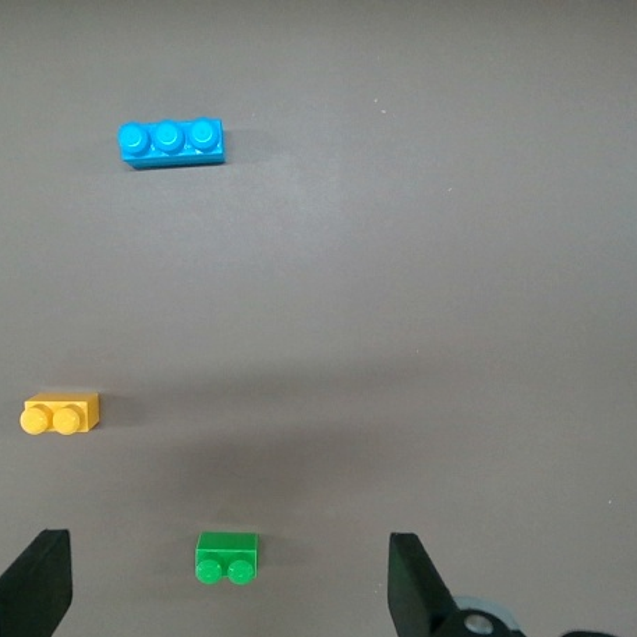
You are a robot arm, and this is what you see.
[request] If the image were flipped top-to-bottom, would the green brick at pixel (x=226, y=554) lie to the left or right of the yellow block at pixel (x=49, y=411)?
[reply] right
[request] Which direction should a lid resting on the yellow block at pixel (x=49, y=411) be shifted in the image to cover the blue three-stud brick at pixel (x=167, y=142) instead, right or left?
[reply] right
